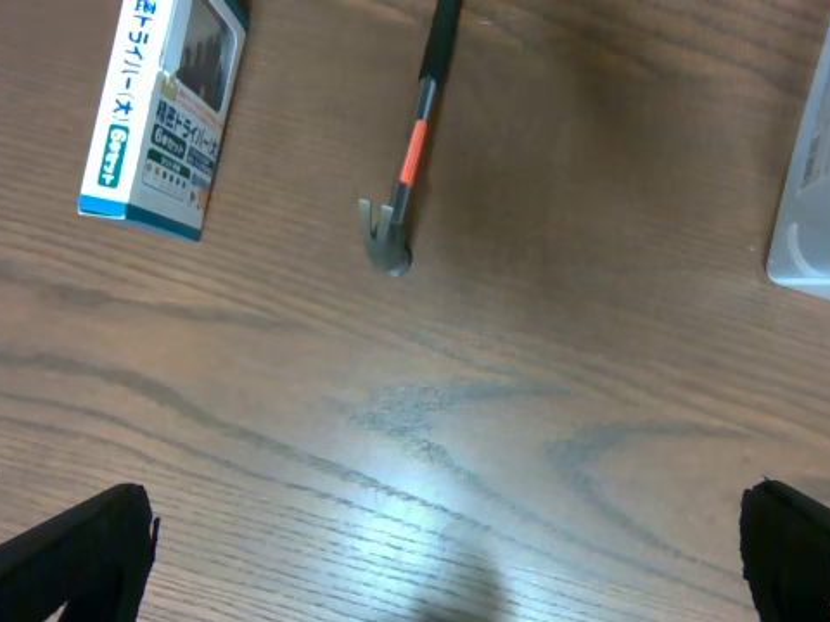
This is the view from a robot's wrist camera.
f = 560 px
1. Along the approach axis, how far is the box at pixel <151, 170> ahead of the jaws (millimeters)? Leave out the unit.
184
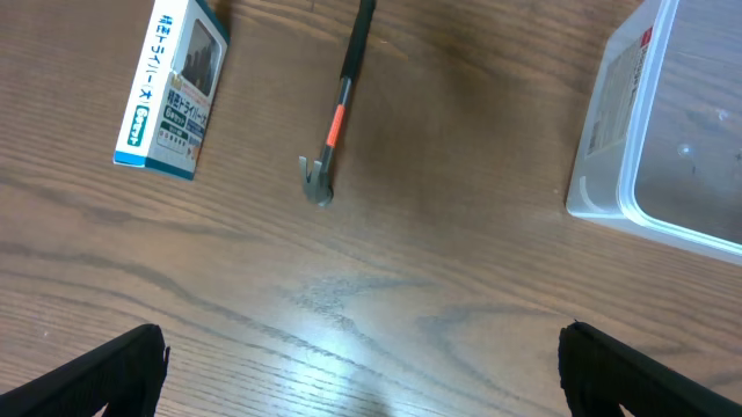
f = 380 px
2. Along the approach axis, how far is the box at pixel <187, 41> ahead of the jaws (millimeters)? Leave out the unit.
217
